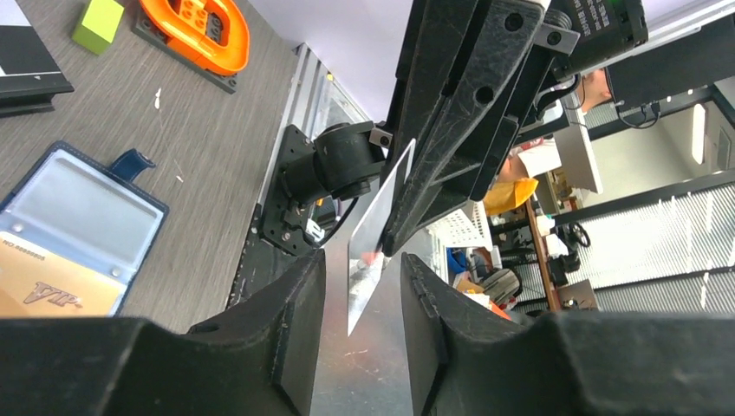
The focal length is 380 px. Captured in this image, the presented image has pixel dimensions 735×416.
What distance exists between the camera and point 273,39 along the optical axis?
613mm

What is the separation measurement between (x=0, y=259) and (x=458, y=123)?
0.986 feet

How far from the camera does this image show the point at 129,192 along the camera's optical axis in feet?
1.085

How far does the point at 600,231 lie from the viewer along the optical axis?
380.4 centimetres

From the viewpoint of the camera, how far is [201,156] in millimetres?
421

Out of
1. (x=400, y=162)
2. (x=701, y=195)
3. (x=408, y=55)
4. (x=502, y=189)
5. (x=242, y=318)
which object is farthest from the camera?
(x=701, y=195)

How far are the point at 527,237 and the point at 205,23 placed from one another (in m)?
3.615

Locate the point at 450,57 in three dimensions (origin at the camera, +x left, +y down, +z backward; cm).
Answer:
(-3.7, -6.8, -16.8)

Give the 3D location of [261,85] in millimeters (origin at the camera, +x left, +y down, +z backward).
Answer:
(156, -182, -550)

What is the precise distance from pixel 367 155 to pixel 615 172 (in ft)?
14.935

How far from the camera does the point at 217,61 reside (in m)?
0.448

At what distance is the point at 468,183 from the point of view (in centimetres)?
20.5

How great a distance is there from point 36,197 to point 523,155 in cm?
167.4

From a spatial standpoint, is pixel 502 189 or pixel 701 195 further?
pixel 701 195

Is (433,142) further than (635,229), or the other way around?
(635,229)

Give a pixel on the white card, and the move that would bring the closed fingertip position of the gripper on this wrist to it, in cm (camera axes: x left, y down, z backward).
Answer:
(385, 212), offset (-1.0, -1.7, -0.2)

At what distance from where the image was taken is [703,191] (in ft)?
11.561

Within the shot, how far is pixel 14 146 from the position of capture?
0.277 metres
